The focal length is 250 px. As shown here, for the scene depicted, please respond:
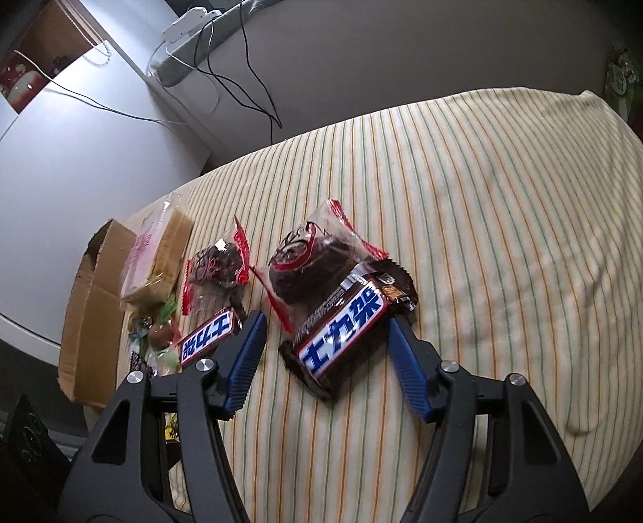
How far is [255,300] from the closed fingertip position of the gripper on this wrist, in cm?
4.7

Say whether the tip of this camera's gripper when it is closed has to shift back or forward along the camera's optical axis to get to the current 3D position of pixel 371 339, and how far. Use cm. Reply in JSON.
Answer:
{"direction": "back", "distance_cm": 2.0}

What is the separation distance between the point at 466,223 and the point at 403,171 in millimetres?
58

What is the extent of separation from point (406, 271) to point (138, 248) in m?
0.26

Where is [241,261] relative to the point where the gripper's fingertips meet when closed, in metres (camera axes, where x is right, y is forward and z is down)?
(-0.050, 0.015, -0.032)

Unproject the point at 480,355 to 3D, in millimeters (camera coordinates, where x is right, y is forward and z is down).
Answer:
(68, 84, 43)

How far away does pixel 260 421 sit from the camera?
114 mm

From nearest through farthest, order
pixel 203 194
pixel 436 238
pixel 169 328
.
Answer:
pixel 436 238 < pixel 169 328 < pixel 203 194

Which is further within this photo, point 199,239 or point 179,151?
point 179,151

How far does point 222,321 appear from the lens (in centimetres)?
13.6

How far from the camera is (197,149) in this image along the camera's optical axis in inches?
23.74

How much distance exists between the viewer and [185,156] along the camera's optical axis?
56.4 centimetres

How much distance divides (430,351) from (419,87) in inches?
20.86

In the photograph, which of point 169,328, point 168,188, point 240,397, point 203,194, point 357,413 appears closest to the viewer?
point 240,397

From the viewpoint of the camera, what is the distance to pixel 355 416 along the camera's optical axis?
3.77 inches

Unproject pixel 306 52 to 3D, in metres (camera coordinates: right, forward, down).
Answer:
(-0.032, 0.368, -0.401)

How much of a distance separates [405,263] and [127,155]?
1.974 ft

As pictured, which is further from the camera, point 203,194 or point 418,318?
point 203,194

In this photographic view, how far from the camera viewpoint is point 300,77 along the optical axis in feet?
1.39

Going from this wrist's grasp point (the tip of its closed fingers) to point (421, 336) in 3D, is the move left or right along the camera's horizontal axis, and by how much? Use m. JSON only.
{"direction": "right", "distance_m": 0.044}

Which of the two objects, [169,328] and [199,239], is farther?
[199,239]

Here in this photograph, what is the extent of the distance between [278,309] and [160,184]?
0.57m

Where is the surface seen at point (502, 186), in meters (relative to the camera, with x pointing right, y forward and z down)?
(0.104, 0.111, -0.039)

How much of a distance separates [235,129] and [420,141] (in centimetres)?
56.6

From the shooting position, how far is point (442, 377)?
0.210 feet

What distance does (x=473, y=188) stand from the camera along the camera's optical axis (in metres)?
0.12

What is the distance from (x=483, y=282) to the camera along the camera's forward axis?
0.10 metres
